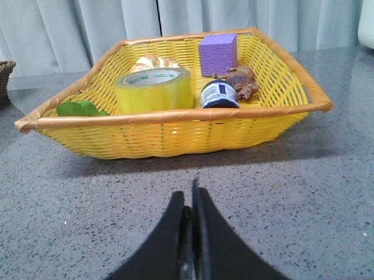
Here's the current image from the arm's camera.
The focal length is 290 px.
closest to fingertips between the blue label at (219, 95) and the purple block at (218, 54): The blue label.
